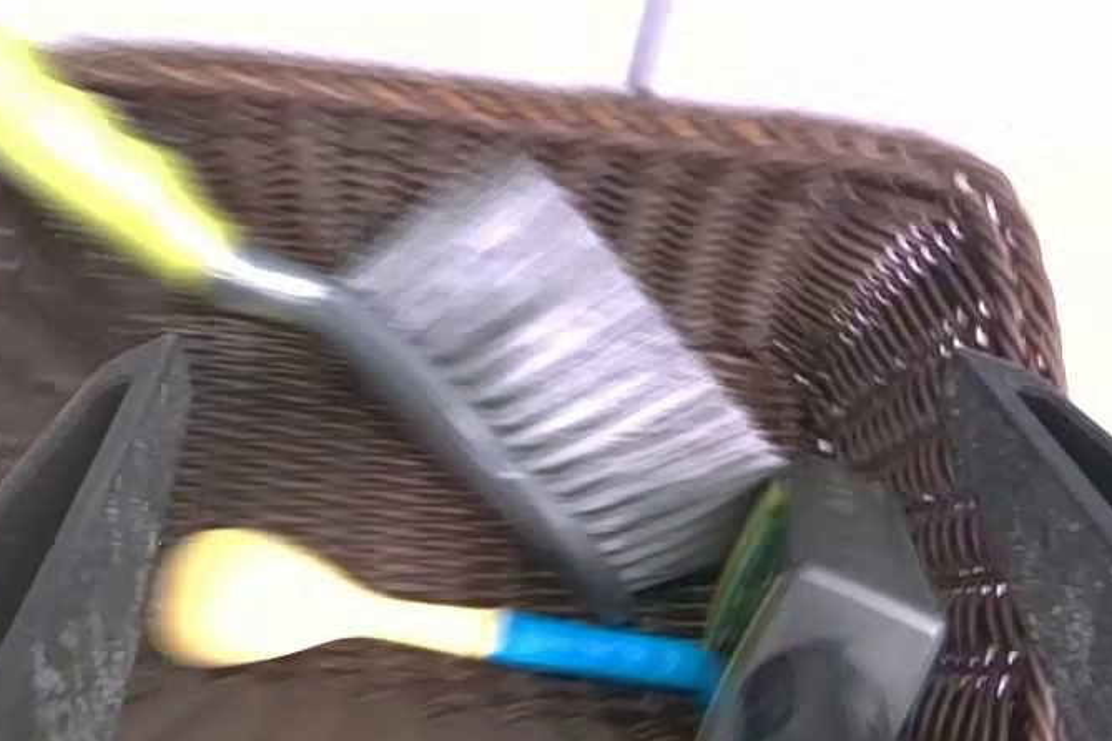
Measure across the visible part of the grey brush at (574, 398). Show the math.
Real size ≈ 13.1 cm
Opposite edges: (383, 239), (735, 533)
Size in the image = √((735 − 383)² + (533 − 239)²) = 459 px
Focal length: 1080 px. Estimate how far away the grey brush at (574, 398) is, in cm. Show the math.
Distance from the camera = focal length × real size ÷ size in the image = 1080 × 13.1 ÷ 459 = 30.8 cm
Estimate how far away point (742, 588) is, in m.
0.30
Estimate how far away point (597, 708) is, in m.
0.33
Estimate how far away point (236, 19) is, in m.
0.29
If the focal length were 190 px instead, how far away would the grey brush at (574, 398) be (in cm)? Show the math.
Distance from the camera = focal length × real size ÷ size in the image = 190 × 13.1 ÷ 459 = 5.4 cm
